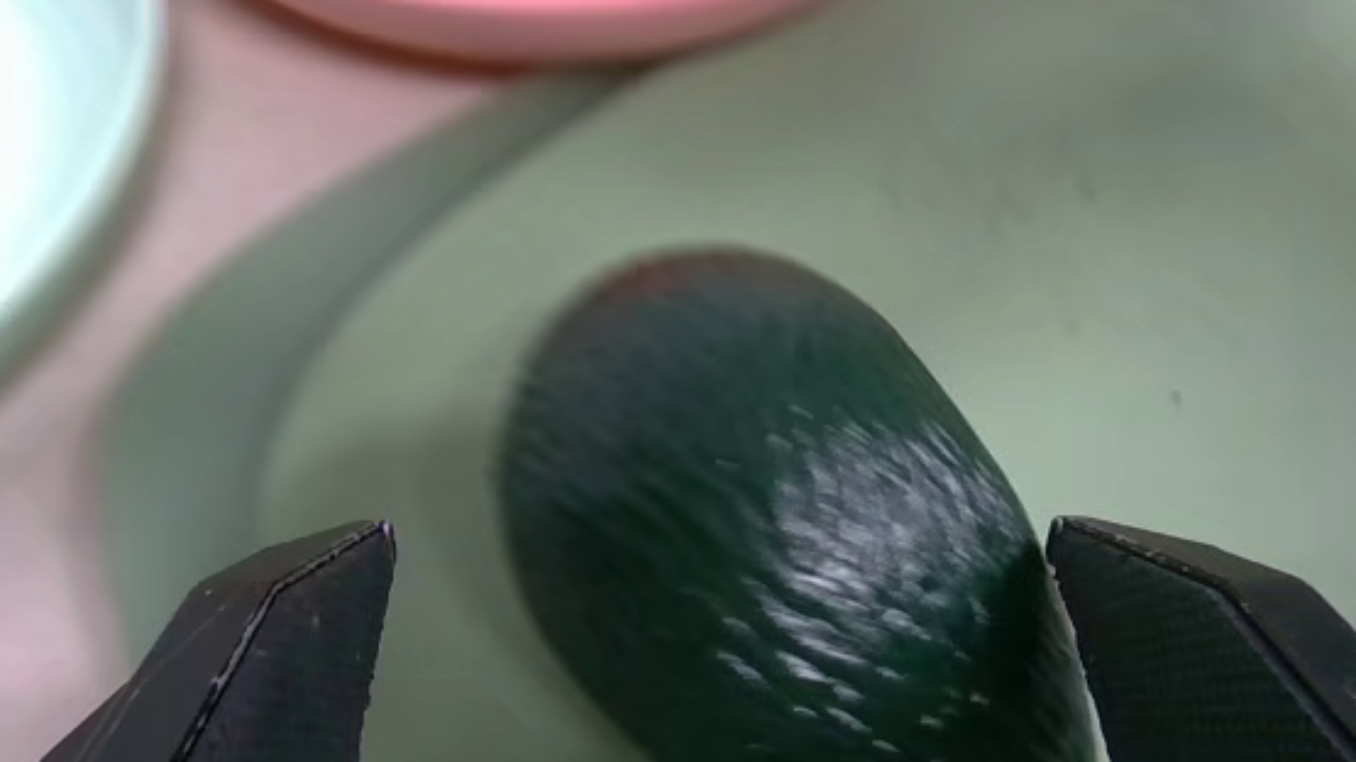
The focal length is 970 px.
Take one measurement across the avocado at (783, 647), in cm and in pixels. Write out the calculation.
Physical span ≈ 4.9 cm
Endpoints: (648, 756), (1001, 474)
Apparent span = √((1001 - 648)² + (756 - 474)²) = 452 px
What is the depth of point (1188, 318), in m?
0.179
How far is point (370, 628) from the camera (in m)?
0.101
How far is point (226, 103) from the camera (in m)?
0.185
